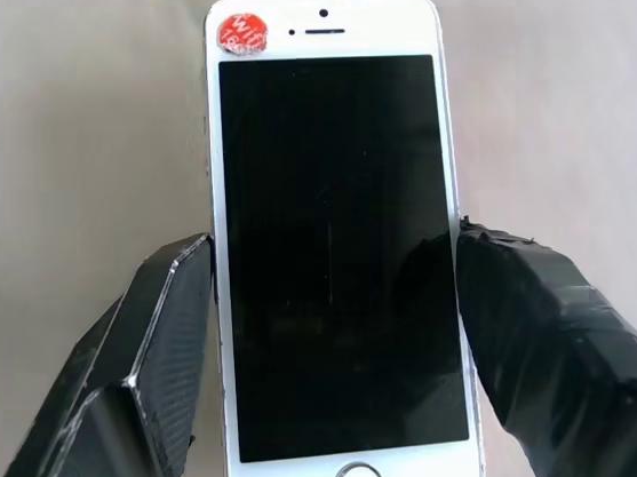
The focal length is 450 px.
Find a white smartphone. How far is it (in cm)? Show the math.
Pixel: (348, 368)
Opposite edges: (215, 246), (456, 233)
Size in pixels = √((456 − 215)² + (246 − 233)²) = 241 px
Real size ≈ 5.3 cm
Distance from the camera = focal length × real size ÷ size in pixels = 450 × 5.3 ÷ 241 = 9.9 cm
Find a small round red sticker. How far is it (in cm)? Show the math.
Pixel: (244, 31)
Opposite edges: (219, 34), (265, 34)
Size in pixels = 265 − 219 = 46 px
Real size ≈ 1.1 cm
Distance from the camera = focal length × real size ÷ size in pixels = 450 × 1.1 ÷ 46 = 10.8 cm
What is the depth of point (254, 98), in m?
0.103
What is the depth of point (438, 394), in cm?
9.4
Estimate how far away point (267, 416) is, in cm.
9.2
